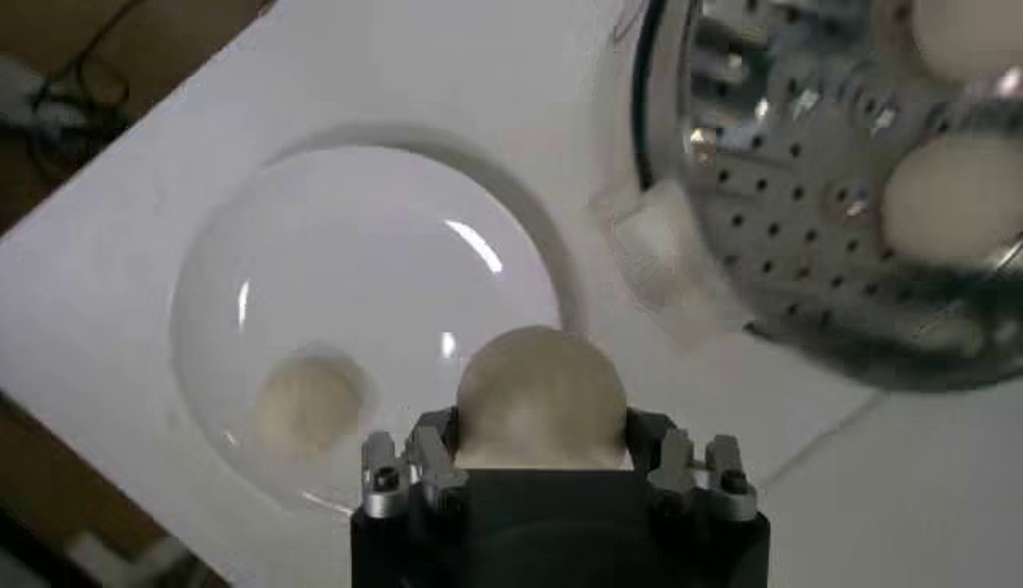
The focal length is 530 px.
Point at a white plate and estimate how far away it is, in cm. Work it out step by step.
Position in the image: (363, 262)
Edges: (203, 429), (479, 186)
Span in pixels = sqrt((479 - 203)^2 + (429 - 186)^2) = 368 px
Real span ≈ 31.0 cm
Distance = focal length * real span / span in pixels = 530 * 31.0 / 368 = 44.6 cm
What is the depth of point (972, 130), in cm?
31.3
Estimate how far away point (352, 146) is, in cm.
41.8
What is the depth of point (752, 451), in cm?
51.5
